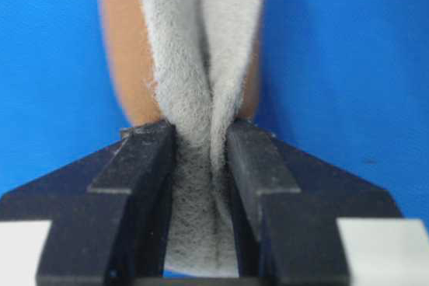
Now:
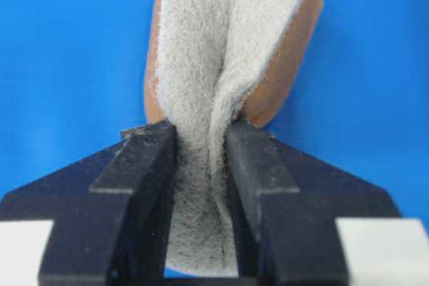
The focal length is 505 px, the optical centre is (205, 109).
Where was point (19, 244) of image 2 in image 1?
on the gripper
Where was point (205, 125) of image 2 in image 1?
moved
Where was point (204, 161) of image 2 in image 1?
moved
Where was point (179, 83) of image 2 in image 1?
moved
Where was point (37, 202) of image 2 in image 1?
on the gripper
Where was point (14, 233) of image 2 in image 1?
on the gripper
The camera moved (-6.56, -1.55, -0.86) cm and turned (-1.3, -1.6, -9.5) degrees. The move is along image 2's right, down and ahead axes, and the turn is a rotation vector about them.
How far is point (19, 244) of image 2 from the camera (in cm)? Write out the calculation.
Same point in image 1: it moves with the camera, so can't triangulate
Depth by eye ~ 6.8 cm
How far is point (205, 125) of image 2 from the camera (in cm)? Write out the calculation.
Same point in image 1: it moved, so can't triangulate
Depth by eye ~ 14.3 cm
